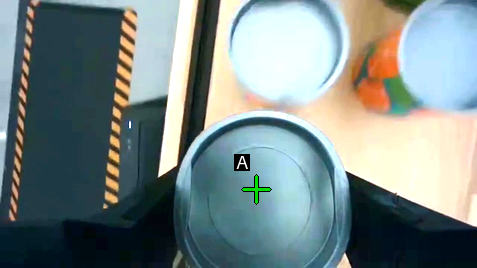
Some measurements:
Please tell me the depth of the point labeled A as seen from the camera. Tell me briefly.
The camera is 3.5 in from the point labeled A.

